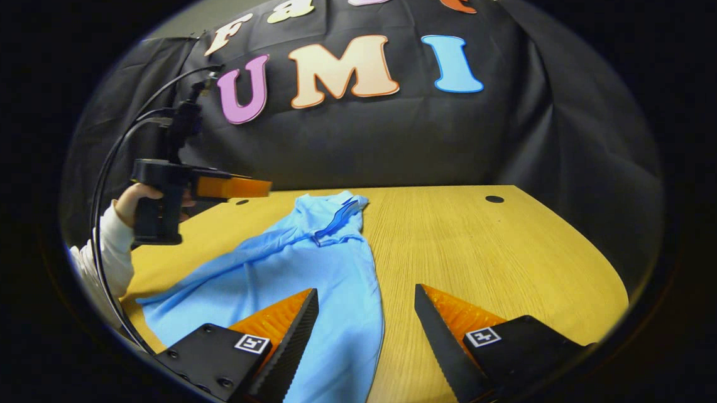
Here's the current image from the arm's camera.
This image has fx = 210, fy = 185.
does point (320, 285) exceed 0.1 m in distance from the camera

yep

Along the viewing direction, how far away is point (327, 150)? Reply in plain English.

The z-distance from the camera to point (327, 150) is 0.666 m.

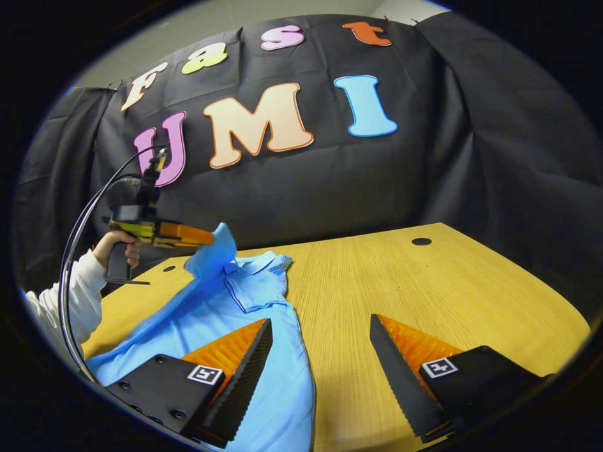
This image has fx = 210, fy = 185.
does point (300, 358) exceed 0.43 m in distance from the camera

nope

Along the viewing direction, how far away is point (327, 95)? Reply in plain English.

The z-distance from the camera to point (327, 95) is 0.542 m.

